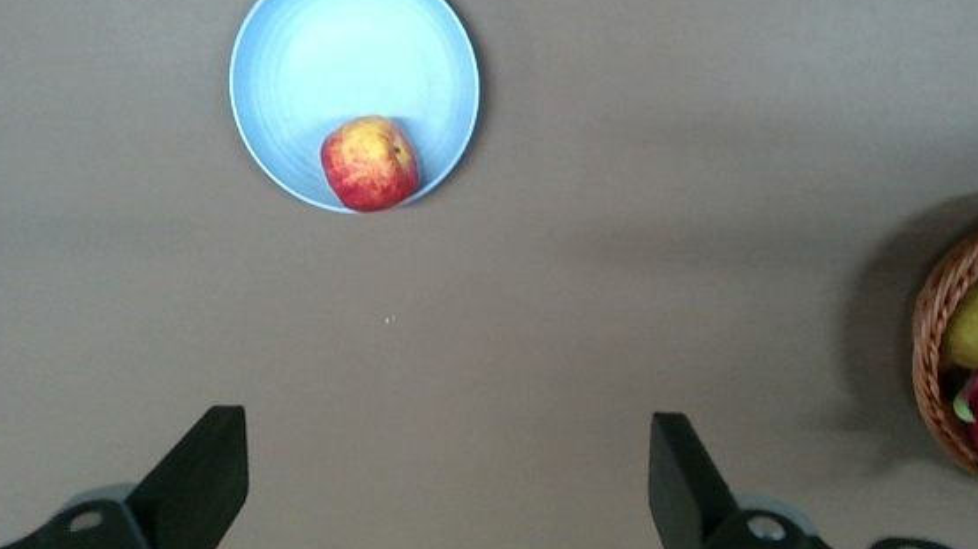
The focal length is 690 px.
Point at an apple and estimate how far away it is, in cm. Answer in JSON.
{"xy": [368, 157], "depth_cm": 50.2}
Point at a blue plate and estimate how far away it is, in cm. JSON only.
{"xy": [348, 39], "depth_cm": 55.1}
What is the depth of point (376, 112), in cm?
56.1
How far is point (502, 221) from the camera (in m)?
0.581
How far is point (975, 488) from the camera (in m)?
0.609
